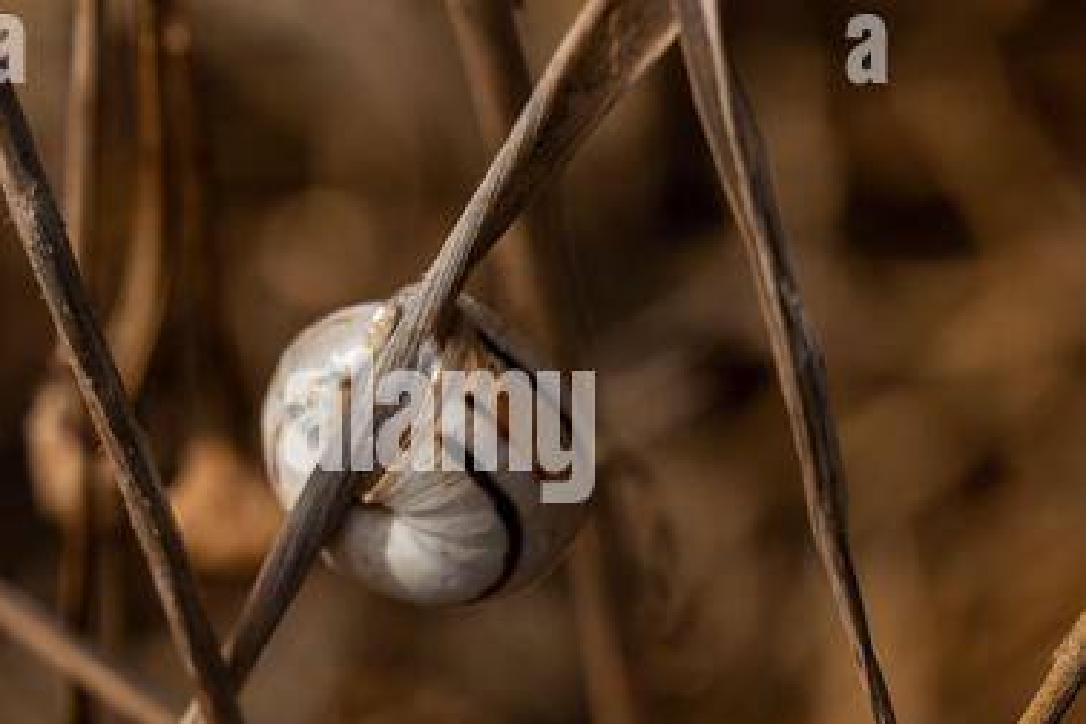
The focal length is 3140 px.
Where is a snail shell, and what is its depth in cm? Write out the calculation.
Location: (426, 501)
Edges: (303, 331), (524, 584)
Size in the image = √((524 − 303)² + (584 − 331)²) = 336 px
True size ≈ 1.5 cm
Distance from the camera = focal length × true size ÷ size in the image = 3140 × 1.5 ÷ 336 = 14.0 cm
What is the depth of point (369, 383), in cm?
13.4
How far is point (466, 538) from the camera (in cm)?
14.1
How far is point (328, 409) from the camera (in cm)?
13.8
